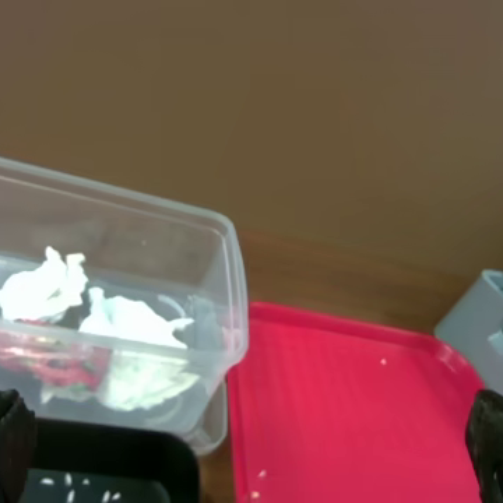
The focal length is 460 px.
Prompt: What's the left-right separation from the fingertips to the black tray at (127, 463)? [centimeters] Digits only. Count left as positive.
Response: +8.1

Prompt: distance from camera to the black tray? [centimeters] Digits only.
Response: 29.7

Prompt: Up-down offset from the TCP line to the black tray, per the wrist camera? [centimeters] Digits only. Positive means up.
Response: -18.3

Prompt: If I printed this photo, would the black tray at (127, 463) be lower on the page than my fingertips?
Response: yes

